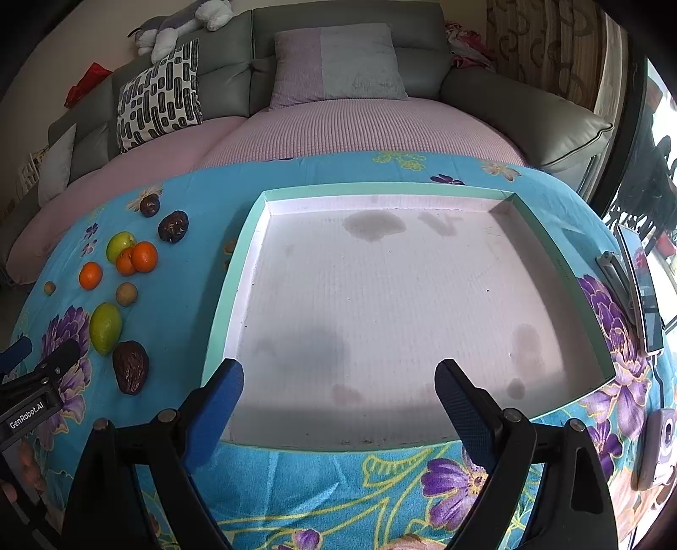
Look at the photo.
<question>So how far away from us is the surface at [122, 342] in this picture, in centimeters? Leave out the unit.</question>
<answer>16.0</answer>
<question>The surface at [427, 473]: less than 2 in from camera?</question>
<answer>No.</answer>
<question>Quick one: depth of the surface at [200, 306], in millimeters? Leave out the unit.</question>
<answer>207</answer>
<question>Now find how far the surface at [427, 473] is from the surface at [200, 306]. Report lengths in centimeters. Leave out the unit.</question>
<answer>21.7</answer>
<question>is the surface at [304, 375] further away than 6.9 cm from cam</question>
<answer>Yes.</answer>
